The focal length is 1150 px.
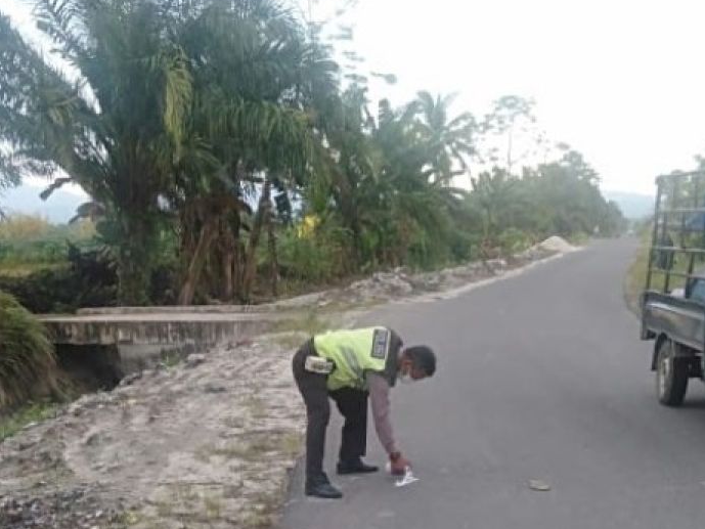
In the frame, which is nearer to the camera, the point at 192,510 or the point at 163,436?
the point at 192,510

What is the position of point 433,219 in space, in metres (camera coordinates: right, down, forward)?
(2.75, -1.53, 39.09)

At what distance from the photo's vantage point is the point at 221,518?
23.4 ft

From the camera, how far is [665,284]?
12.1 m

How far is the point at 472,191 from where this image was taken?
54768 millimetres

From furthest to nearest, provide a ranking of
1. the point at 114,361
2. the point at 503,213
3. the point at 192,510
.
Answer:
the point at 503,213
the point at 114,361
the point at 192,510

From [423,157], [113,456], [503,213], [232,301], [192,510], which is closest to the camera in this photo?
[192,510]

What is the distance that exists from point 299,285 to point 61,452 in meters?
26.6

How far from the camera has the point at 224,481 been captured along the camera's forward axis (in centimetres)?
821

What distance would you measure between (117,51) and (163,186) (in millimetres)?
3748

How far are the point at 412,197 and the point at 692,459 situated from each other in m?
29.4

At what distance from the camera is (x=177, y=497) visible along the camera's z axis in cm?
765

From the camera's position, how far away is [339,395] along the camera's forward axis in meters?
7.96

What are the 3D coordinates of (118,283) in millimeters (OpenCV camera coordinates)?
(-6204, 518, 30512)

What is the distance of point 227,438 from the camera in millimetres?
9922

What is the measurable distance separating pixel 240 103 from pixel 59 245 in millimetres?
19359

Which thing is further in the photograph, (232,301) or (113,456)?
(232,301)

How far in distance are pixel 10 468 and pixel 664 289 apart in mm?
6784

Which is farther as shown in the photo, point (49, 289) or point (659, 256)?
point (49, 289)

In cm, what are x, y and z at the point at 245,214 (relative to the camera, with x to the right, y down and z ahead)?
(-286, -133, 3071)

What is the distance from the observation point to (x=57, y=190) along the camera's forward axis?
2775cm

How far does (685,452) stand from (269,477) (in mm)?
3279

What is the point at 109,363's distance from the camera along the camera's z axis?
2420 cm
